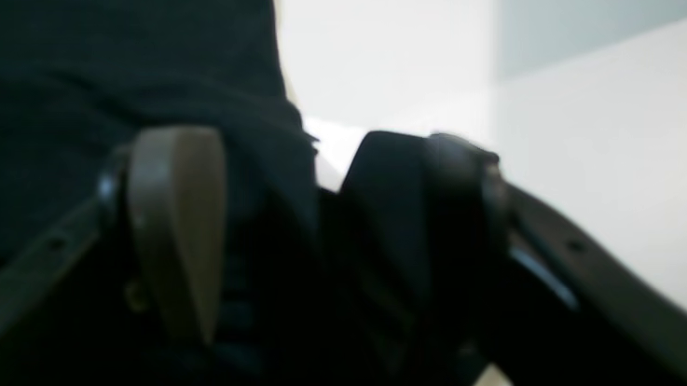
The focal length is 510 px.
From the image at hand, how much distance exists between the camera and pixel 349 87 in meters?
0.186

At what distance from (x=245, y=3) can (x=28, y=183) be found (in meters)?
0.098

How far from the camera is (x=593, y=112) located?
0.199 m

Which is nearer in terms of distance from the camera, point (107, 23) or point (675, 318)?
point (675, 318)

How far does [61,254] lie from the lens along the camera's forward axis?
2.97 inches

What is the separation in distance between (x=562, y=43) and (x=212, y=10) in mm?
136

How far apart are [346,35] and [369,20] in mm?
12

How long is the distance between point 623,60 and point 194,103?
16.7 centimetres

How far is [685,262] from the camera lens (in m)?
0.185

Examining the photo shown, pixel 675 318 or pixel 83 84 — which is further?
pixel 83 84

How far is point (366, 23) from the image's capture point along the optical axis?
0.196 m

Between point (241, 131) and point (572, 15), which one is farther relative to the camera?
point (572, 15)

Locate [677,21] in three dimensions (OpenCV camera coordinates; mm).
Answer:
(139, -71, 220)

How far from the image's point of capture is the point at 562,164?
0.623ft

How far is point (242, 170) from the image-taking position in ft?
0.497

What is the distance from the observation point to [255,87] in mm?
180

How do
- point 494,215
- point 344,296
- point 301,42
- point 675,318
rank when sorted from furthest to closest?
point 301,42 > point 344,296 > point 494,215 > point 675,318

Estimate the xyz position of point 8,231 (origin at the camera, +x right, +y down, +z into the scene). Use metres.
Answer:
(-0.101, 0.012, 0.149)

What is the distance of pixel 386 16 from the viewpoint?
0.198 metres

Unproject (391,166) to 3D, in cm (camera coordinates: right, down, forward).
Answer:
(1.5, -0.8, 16.1)

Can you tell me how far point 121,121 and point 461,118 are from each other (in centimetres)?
11.9

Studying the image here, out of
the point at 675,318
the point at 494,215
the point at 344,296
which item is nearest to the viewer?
the point at 675,318

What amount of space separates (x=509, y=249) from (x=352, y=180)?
0.080 metres
